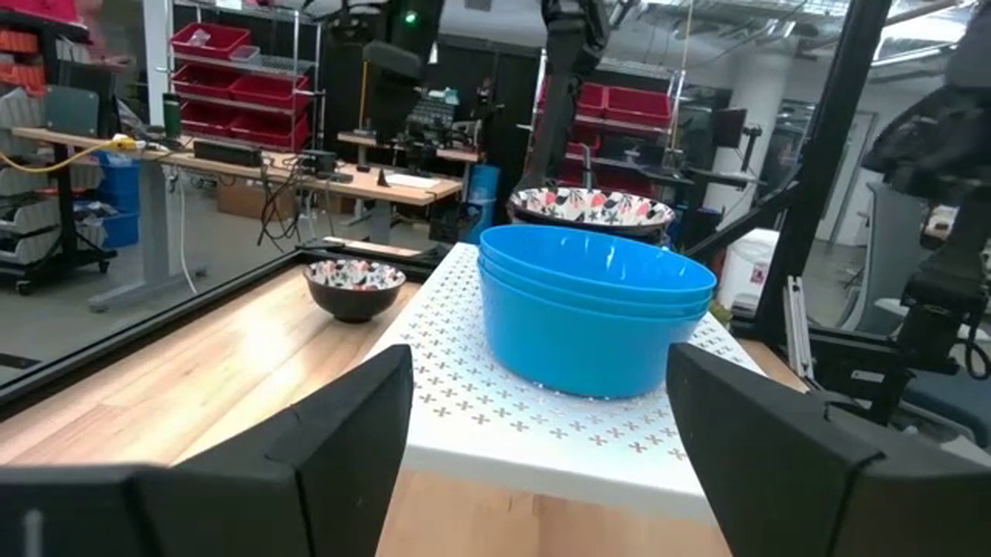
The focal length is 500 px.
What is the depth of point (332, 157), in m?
2.258
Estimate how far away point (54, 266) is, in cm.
269.3
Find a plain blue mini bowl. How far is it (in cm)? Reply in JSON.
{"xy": [569, 299], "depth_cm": 21.0}
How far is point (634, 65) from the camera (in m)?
4.438
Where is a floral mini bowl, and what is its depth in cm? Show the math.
Location: (369, 294)
Edges: (310, 290), (398, 290)
Size in the image = 398 - 310 = 88 px
Physical size ≈ 9.9 cm
Distance = focal length · physical size / size in the image = 500 · 9.9 / 88 = 56.2 cm
